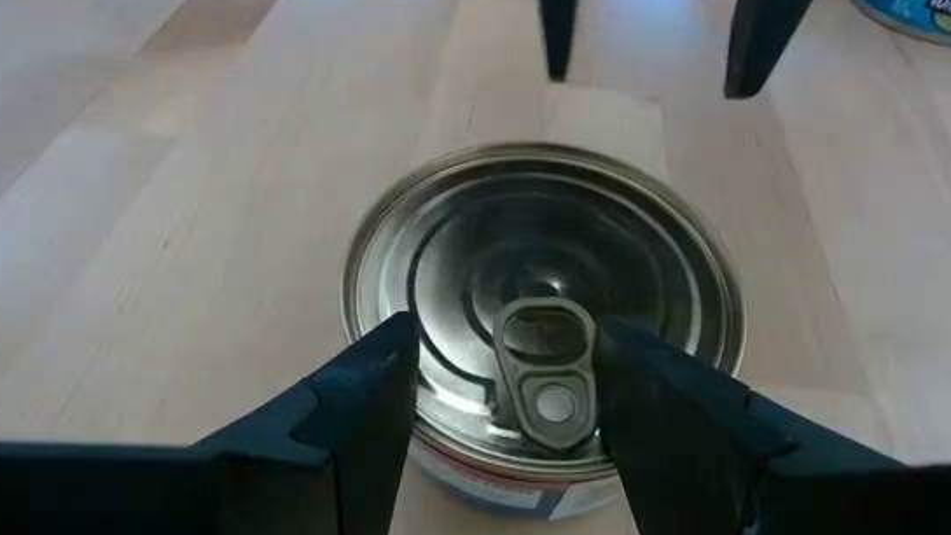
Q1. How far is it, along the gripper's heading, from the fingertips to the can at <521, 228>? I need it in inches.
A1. 1.4 inches

